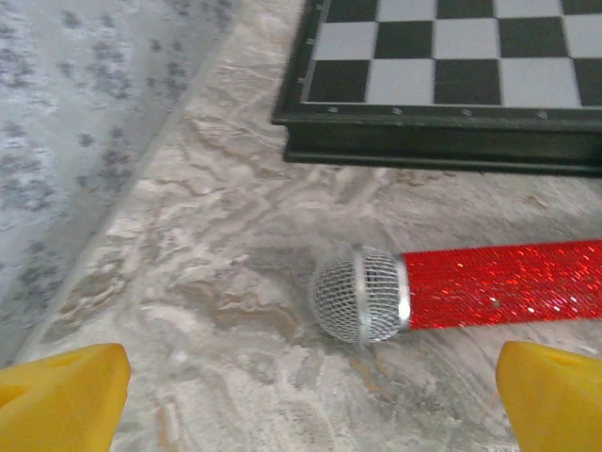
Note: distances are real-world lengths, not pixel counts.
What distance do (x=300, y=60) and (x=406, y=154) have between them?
100 millimetres

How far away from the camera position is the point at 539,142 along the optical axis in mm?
212

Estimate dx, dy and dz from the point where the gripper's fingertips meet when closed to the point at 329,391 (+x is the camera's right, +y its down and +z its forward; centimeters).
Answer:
(1.2, 5.3, 10.3)

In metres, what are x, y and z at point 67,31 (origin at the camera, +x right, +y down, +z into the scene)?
(-0.169, -0.138, 0.259)

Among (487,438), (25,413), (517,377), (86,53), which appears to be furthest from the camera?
(86,53)

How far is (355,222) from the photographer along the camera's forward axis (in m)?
0.240

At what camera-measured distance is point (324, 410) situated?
0.630 feet

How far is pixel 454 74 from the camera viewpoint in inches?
9.06

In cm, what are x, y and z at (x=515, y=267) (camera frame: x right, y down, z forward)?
(9.8, 1.9, 17.0)

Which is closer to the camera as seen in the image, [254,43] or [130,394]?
[130,394]

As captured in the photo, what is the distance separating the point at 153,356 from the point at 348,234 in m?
0.140

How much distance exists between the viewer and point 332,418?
19.0cm

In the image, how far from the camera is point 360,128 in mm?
229

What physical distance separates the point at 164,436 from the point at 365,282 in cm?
13.9

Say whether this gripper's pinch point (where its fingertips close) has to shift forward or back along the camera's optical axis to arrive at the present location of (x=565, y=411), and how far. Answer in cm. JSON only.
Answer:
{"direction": "back", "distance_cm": 2.3}

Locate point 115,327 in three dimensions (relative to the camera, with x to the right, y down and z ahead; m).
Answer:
(-0.121, 0.064, 0.232)

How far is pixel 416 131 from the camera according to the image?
22.2 centimetres

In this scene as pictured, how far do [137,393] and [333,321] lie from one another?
0.414 ft

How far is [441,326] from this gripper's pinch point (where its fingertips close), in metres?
0.109

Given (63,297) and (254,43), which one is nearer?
(63,297)

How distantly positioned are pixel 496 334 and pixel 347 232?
0.333ft

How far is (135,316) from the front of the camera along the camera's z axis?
233 millimetres

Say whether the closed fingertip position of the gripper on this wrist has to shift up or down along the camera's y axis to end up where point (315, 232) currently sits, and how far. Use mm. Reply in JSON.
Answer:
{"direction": "up", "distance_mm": 31}

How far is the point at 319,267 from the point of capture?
187 millimetres

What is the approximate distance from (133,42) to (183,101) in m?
0.064

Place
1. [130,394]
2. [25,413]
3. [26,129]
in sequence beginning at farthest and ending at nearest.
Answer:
1. [26,129]
2. [130,394]
3. [25,413]

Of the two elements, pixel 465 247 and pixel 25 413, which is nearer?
pixel 25 413
